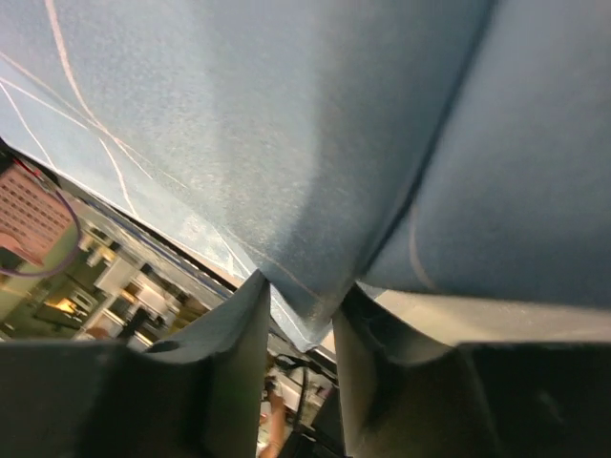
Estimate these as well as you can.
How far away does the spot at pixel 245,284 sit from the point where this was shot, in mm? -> 121
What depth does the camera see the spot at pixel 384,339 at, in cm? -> 7.8
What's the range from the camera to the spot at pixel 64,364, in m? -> 0.033
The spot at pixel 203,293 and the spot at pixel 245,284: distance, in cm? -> 56.3
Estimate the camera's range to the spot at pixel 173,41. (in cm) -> 9.1
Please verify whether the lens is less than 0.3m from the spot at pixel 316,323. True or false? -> true
